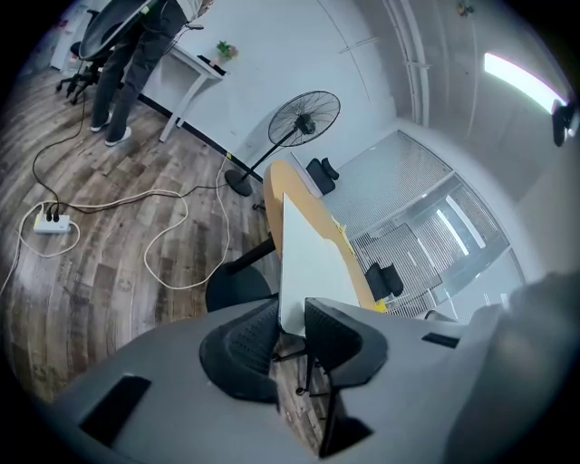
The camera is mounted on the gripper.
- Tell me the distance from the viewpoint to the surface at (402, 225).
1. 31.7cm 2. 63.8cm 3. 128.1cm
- 3. 128.1cm
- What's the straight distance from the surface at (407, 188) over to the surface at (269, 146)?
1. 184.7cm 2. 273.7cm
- 1. 184.7cm
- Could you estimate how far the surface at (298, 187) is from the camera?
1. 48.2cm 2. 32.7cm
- 1. 48.2cm
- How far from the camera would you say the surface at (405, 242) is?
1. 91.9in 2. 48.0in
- 2. 48.0in
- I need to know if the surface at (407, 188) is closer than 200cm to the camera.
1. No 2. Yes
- 2. Yes
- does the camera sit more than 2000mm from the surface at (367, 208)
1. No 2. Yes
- 1. No
